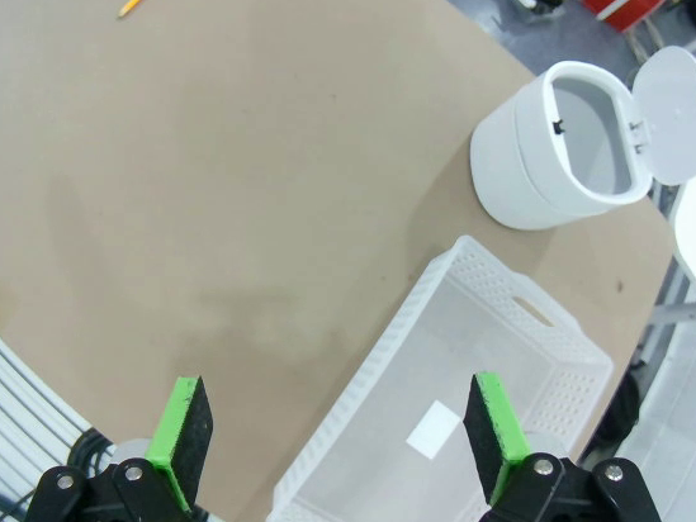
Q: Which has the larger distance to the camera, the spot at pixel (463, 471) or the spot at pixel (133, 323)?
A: The spot at pixel (463, 471).
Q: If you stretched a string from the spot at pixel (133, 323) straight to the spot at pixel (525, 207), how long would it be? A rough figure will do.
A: 0.37m.
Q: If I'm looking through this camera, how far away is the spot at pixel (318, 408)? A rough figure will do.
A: 0.40m.
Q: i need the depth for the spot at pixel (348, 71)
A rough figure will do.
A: 0.45m.
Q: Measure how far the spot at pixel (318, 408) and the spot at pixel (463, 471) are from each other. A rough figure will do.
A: 0.17m.
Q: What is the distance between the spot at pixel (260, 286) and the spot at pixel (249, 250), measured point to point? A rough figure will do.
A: 0.03m.
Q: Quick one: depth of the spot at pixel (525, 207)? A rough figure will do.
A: 0.41m.
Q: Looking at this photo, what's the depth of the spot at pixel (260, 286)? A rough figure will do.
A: 0.40m.
